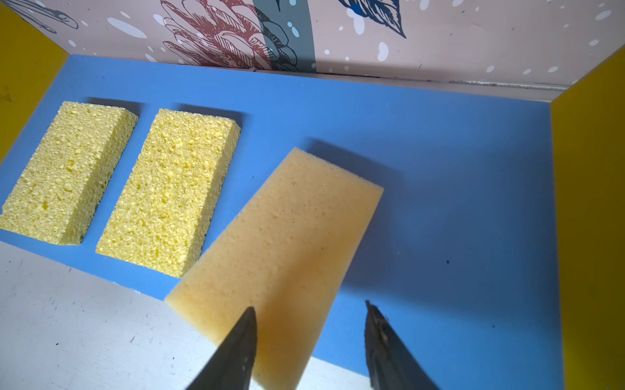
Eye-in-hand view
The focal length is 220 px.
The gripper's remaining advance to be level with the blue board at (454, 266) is 46 millimeters.
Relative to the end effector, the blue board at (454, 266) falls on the right.
